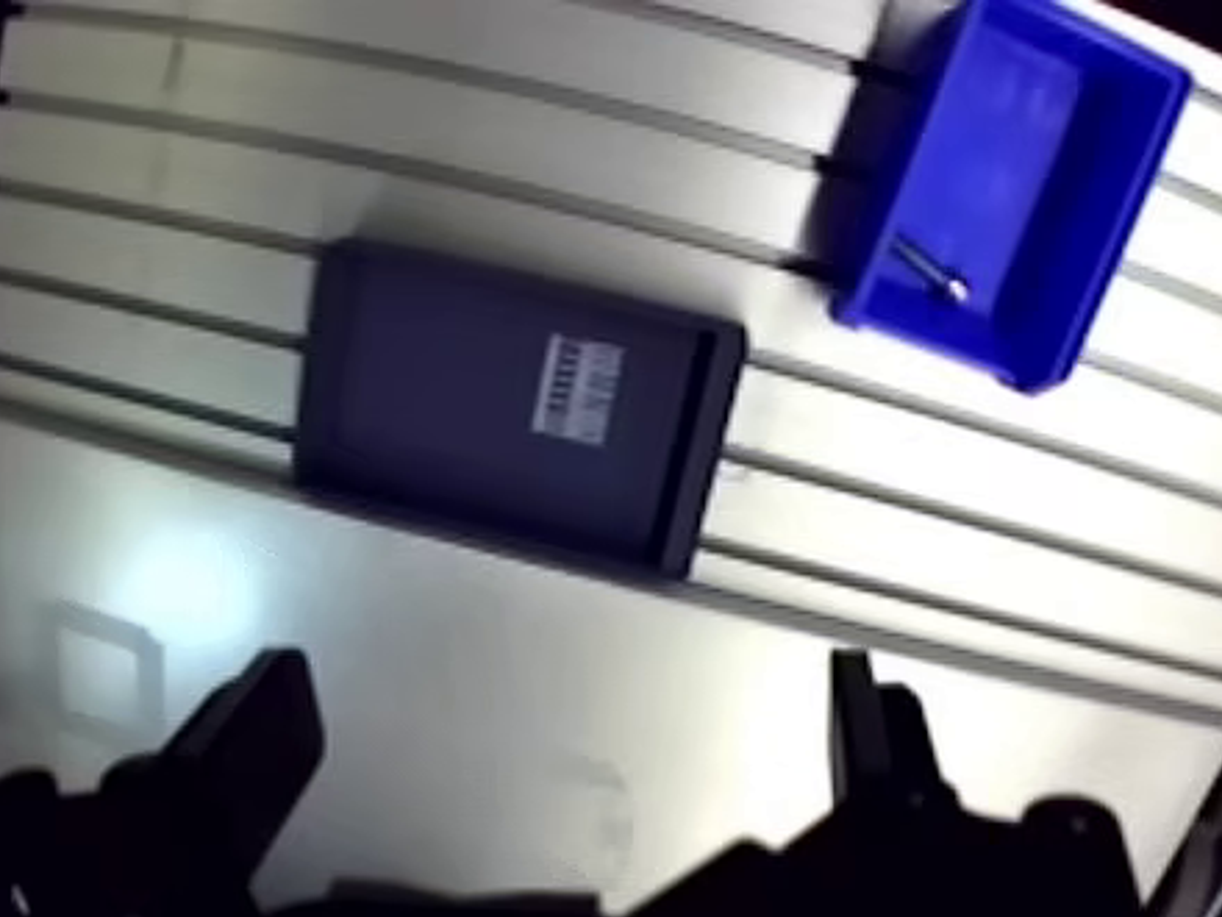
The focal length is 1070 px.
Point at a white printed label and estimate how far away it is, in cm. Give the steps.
Location: (581, 368)
Edge pixels: (567, 437), (587, 342)
Apparent size = √((587 - 567)² + (437 - 342)²) = 97 px
Physical size ≈ 4.8 cm
Distance from the camera = focal length · physical size / apparent size = 1070 · 4.8 / 97 = 52.9 cm
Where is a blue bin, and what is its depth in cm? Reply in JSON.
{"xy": [1009, 198], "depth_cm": 48.5}
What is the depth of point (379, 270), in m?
0.488
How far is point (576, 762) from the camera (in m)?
0.587
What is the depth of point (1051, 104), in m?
0.467
